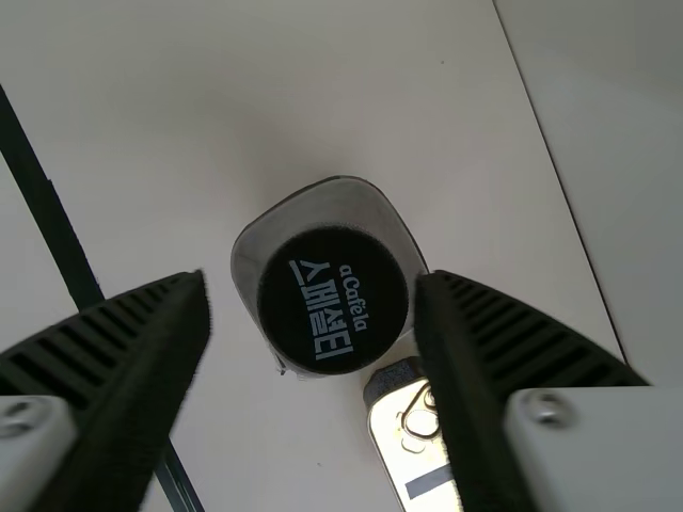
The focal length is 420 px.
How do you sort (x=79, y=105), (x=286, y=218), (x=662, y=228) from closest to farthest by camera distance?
(x=286, y=218)
(x=662, y=228)
(x=79, y=105)

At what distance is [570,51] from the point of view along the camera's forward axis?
22.2cm

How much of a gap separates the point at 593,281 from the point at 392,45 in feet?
0.669

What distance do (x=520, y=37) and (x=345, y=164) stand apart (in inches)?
5.23

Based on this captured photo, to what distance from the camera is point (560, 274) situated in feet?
0.911

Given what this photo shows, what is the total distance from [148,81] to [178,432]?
228 millimetres

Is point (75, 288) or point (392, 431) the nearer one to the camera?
point (392, 431)

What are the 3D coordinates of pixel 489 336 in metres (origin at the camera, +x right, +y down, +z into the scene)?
(0.031, 0.017, 0.087)

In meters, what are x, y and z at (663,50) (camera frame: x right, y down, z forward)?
(0.134, -0.085, 0.173)

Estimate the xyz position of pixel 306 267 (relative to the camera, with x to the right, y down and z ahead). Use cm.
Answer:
(-0.9, 0.3, 10.6)

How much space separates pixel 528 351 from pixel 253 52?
0.818 feet

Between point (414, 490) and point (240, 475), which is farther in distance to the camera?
point (240, 475)

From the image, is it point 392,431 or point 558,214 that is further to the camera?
point 558,214

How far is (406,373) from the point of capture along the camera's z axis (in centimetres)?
24.7

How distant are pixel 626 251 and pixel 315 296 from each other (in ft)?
0.732

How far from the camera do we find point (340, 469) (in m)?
0.282

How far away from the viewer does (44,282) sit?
267 millimetres

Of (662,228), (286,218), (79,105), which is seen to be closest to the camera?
(286,218)

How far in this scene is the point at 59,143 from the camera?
26.2cm

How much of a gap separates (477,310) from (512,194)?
0.201 meters

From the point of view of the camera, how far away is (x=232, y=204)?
26.8 cm

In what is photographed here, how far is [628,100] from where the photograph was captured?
7.89 inches

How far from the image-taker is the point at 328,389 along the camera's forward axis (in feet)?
0.912
